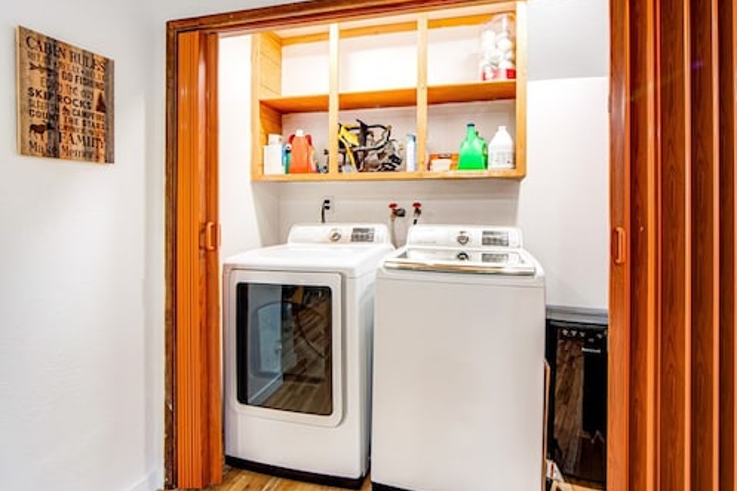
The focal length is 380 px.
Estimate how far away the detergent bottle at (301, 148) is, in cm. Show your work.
Edges: (302, 129), (301, 173)
True size ≈ 29.5 cm
Size in pixels = sqrt((302 - 301)^2 + (173 - 129)^2) = 44 px
Distance from the camera = focal length * true size / size in pixels = 380 * 29.5 / 44 = 254.8 cm
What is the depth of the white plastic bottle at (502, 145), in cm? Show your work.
Edges: (501, 125), (500, 170)
True size ≈ 25.4 cm
Size in pixels = sqrt((501 - 500)^2 + (170 - 125)^2) = 45 px
Distance from the camera = focal length * true size / size in pixels = 380 * 25.4 / 45 = 214.5 cm
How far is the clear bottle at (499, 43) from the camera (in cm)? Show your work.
Edges: (497, 14), (499, 80)
True size ≈ 38.2 cm
Size in pixels = sqrt((499 - 497)^2 + (80 - 14)^2) = 66 px
Distance from the camera = focal length * true size / size in pixels = 380 * 38.2 / 66 = 219.9 cm
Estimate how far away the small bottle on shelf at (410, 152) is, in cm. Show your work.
Edges: (411, 133), (410, 172)
True size ≈ 23.7 cm
Size in pixels = sqrt((411 - 410)^2 + (172 - 133)^2) = 39 px
Distance from the camera = focal length * true size / size in pixels = 380 * 23.7 / 39 = 230.9 cm
